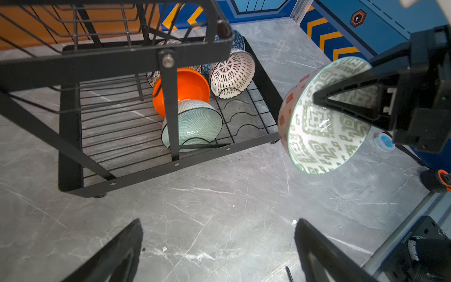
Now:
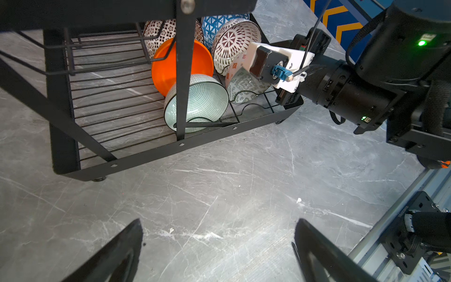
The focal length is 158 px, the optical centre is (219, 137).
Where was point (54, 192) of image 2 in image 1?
[58, 208]
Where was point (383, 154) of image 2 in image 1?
[383, 176]
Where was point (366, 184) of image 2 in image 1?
[365, 207]
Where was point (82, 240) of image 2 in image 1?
[79, 256]
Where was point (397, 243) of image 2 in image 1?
[401, 273]
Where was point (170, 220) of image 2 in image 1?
[163, 239]
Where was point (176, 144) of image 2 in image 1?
[171, 164]
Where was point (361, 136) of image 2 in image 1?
[359, 157]
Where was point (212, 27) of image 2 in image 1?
hidden
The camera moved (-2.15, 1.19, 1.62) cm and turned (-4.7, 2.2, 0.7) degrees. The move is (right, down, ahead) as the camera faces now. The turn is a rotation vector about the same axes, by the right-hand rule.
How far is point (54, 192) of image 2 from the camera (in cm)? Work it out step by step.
Match in image 1: (58, 208)
Lens distortion: small, but non-square pixels can throw off triangulation
Estimated depth ≈ 24.0 cm
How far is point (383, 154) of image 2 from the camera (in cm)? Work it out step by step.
Match in image 1: (383, 176)
Lens distortion: small
Without the rotation = (383, 176) rotated by (4.7, -2.2, -0.7) degrees = (369, 159)
Disparity in x = 369 − 383 = -14 px
Pixels from centre = 369 − 219 = 150 px
Depth = (focal length × move right − pixels from centre × move ahead) / disparity = (158 × (-2.15) − 150 × 1.62) / (-14) = (-339.7 − 243) / (-14) = -582.7 / (-14) = 41.6 cm
